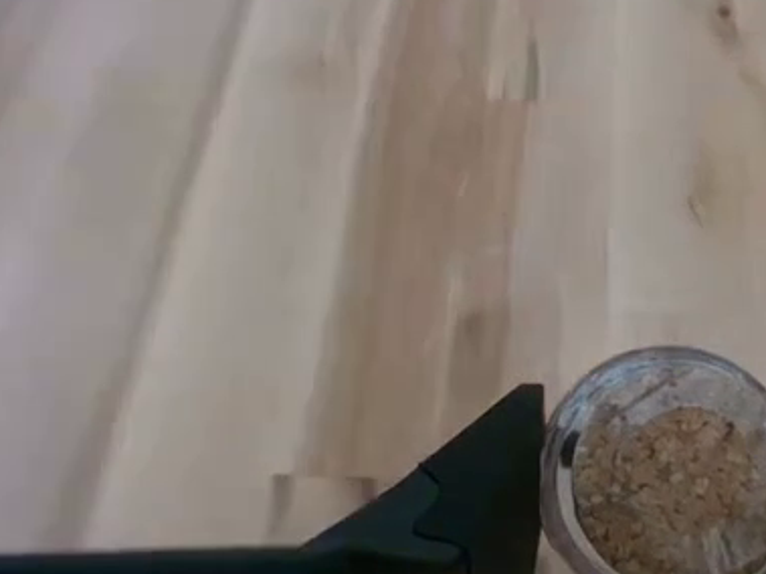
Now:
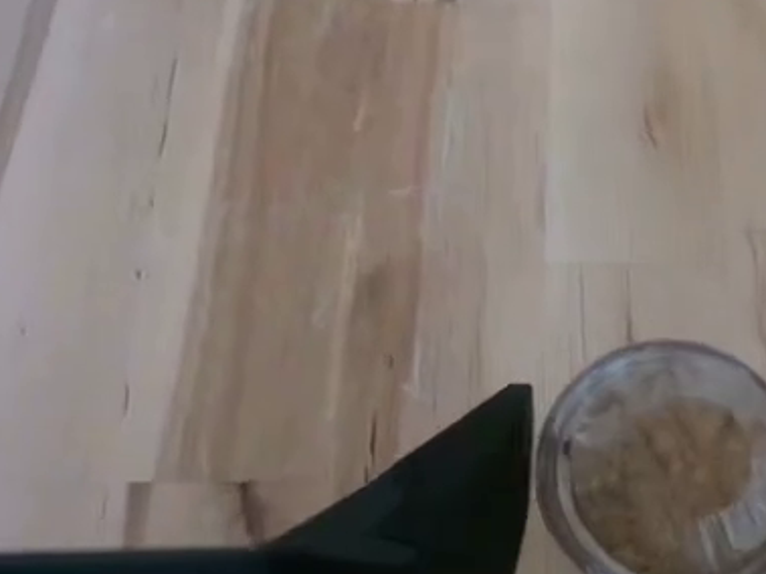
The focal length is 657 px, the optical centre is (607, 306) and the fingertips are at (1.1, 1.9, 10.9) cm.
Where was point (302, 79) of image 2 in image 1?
[416, 160]
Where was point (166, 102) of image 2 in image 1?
[307, 175]
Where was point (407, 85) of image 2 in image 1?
[499, 167]
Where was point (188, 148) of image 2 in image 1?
[324, 211]
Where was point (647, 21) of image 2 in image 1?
[691, 118]
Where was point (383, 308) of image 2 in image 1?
[478, 345]
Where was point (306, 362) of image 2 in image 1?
[415, 385]
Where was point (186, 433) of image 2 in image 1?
[320, 437]
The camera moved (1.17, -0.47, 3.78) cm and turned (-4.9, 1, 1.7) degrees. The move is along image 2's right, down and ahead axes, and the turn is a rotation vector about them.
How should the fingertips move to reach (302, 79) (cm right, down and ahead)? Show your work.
Match in image 1: (416, 160)
Lens distortion: small
Without the rotation = (416, 160) rotated by (4.9, -1, -1.7) degrees = (394, 105)
Parallax in x = 394 - 302 = 92 px
Pixels from centre = 394 - 607 = -213 px
Depth = (focal length × move right - pixels from centre × move ahead) / parallax = (657 × 1.17 - (-213) × 3.78) / 92 = (768.69 - (-805.14)) / 92 = 1573.83 / 92 = 17.1 cm
Right of the camera = (x - centre x) × depth / focal length = (302 - 607) × 17.1 / 657 = -7.9 cm
Down from the camera = (y - centre y) × depth / focal length = (79 - 306) × 17.1 / 657 = -5.9 cm
From the fingertips = (right, down, depth) - fingertips = (-7.9, -5.9, 17.1) - (1.1, 1.9, 10.9) = (-9.0, -7.8, 6.2) cm
Is that point where the fingertips would close? no
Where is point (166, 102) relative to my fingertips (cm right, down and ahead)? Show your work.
Match in image 1: (307, 175)
Lens distortion: small
Without the rotation = (307, 175) rotated by (4.9, -1, -1.7) degrees = (282, 124)
Parallax in x = 282 - 166 = 116 px
Pixels from centre = 282 - 607 = -325 px
Depth = (focal length × move right - pixels from centre × move ahead) / parallax = (657 × 1.17 - (-325) × 3.78) / 116 = (768.69 - (-1228.5)) / 116 = 1997.19 / 116 = 17.2 cm
Right of the camera ≈ -11.7 cm
Down from the camera ≈ -5.4 cm
From the fingertips = (right, down, depth) - fingertips = (-11.7, -5.4, 17.2) - (1.1, 1.9, 10.9) = (-12.8, -7.3, 6.3) cm
Is that point where the fingertips would close? no
